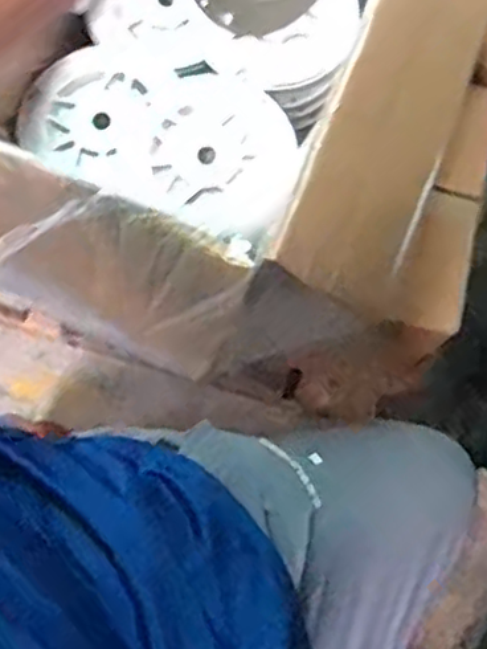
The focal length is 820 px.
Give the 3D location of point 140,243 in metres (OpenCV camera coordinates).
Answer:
(-0.066, -0.053, 0.529)

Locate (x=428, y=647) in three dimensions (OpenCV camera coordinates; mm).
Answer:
(197, 337, 926)

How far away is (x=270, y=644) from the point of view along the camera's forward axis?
0.530 metres

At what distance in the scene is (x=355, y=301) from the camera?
0.565 meters

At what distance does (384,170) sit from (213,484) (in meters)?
0.237

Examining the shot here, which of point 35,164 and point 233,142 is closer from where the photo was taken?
point 35,164

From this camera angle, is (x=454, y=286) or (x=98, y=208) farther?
(x=454, y=286)

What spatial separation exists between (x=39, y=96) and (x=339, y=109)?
0.278 m

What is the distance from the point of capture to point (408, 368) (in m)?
1.091

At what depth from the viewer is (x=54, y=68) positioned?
0.674 meters

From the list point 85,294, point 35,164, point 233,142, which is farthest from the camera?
point 233,142

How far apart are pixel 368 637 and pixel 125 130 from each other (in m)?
0.416

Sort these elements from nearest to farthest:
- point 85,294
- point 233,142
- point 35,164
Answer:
point 35,164 < point 85,294 < point 233,142

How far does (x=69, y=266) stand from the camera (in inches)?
22.32

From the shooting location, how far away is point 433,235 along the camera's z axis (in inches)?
27.42

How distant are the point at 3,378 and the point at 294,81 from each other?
790mm

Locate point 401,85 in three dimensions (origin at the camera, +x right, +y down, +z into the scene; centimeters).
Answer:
(11.3, -17.0, 56.6)

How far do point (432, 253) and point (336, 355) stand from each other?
45.1 cm

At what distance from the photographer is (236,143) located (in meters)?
0.640

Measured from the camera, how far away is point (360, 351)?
111.4 centimetres

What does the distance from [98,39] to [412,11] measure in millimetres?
272

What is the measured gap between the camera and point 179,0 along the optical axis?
67.8cm
